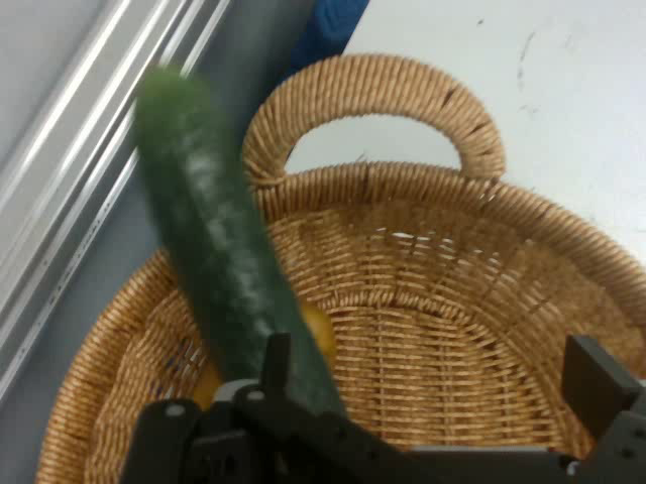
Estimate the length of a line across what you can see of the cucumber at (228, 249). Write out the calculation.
Real span ≈ 3.5 cm
Endpoints: (176, 271), (265, 235)
Span in pixels = √((265 - 176)² + (271 - 235)²) = 96 px
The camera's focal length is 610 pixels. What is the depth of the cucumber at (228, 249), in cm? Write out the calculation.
Distance from the camera = focal length × real span / span in pixels = 610 × 3.5 / 96 = 22.2 cm
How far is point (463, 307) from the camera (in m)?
0.307
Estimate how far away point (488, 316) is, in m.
0.302
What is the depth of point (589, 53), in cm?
36.1
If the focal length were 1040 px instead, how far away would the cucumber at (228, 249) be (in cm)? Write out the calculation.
Distance from the camera = focal length × real span / span in pixels = 1040 × 3.5 / 96 = 37.9 cm
